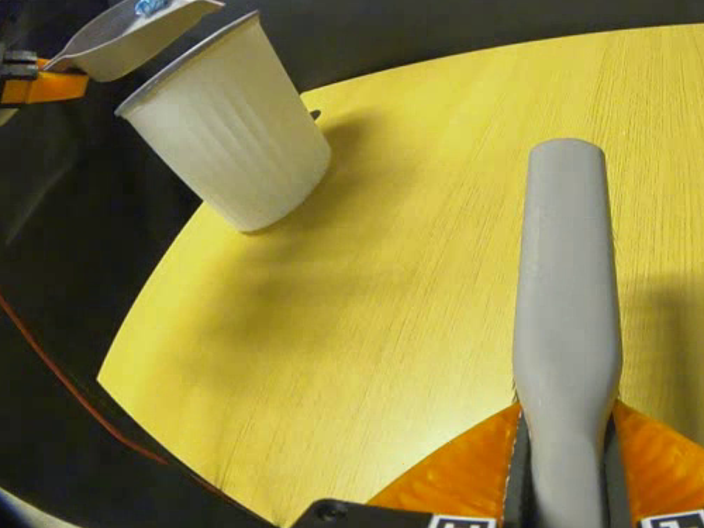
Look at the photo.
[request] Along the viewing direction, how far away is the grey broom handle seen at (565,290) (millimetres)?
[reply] 127 millimetres
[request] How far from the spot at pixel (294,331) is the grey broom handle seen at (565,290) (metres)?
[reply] 0.375 metres
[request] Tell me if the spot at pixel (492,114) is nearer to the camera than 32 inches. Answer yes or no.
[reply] yes
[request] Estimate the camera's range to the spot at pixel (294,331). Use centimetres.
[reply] 47.2 centimetres
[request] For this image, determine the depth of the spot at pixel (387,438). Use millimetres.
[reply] 334 millimetres
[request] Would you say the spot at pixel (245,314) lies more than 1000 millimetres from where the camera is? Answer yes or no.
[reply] no
